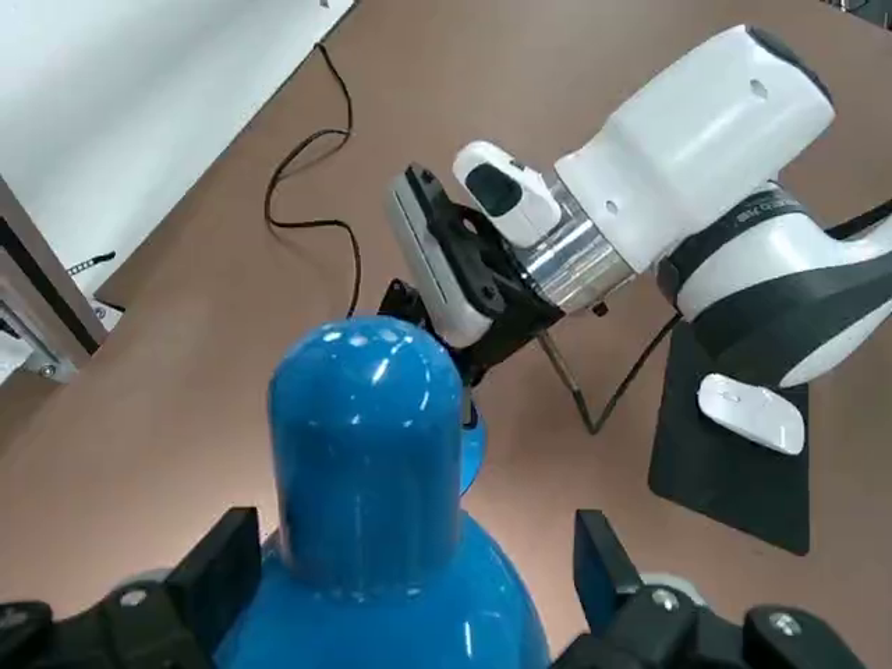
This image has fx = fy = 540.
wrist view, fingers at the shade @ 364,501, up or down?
Up.

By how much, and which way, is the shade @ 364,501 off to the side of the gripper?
Left: 1.1 cm.

